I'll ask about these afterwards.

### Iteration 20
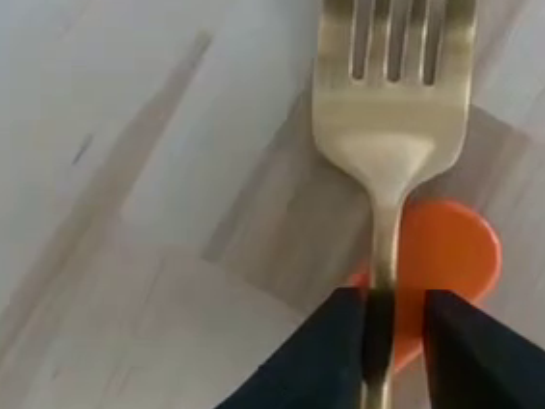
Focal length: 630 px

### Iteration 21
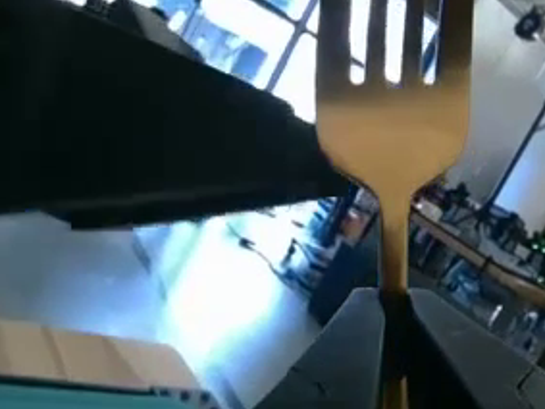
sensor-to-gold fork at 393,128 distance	104mm
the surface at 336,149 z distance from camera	105mm

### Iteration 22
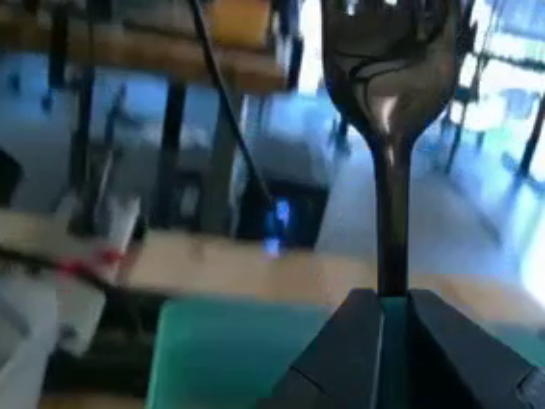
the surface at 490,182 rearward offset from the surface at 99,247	3601mm
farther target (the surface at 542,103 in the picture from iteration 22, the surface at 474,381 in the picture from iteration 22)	the surface at 542,103 in the picture from iteration 22
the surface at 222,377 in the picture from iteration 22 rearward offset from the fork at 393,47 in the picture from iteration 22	185mm
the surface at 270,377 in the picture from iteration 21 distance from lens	2843mm
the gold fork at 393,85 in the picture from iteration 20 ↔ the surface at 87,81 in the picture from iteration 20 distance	51mm
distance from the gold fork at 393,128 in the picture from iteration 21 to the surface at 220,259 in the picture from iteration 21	4066mm
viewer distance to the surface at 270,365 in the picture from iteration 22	294mm
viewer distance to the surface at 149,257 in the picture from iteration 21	3588mm
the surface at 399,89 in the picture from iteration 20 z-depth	103mm
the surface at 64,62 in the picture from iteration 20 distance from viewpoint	109mm
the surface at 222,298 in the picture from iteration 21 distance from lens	3520mm
